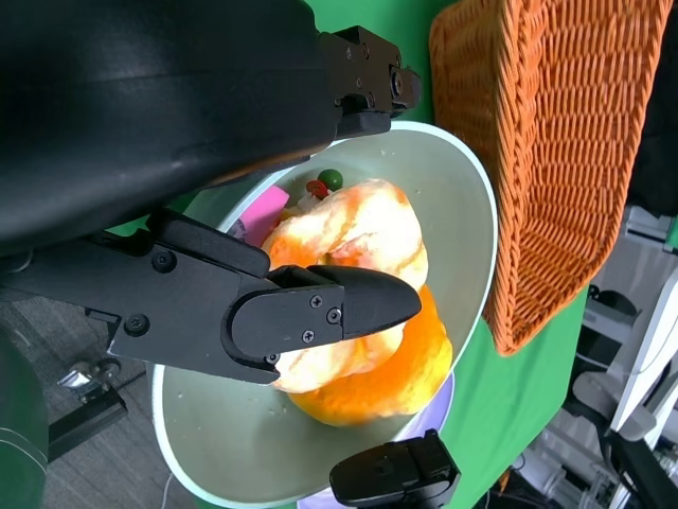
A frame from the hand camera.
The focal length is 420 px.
[request] How far from the camera would you say pixel [661, 157] is?
[reply] 74.2 centimeters, roughly.
[request] pixel [602, 483] or pixel [170, 222] nearer to camera
[reply] Pixel [170, 222] is in front.
[request] Depth to pixel [318, 91], please.
[reply] Around 8.5 centimeters.
[request] Depth estimate for pixel [394, 479], please.
[reply] I'd estimate 20.8 centimeters.
